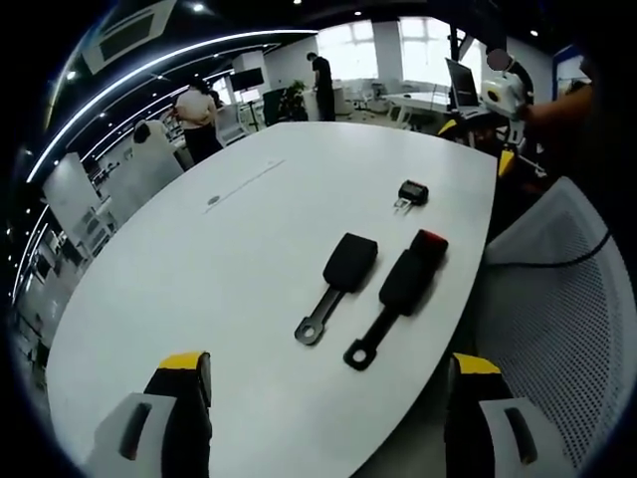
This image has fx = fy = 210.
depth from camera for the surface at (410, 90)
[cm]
Around 270 centimeters.
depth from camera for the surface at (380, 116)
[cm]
Around 300 centimeters.
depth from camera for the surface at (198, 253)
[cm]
Around 36 centimeters.
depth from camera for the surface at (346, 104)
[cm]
Around 334 centimeters.
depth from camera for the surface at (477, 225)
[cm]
Around 31 centimeters.
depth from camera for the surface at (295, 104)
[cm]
Around 256 centimeters.
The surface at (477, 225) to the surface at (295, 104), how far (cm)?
Around 323 centimeters.
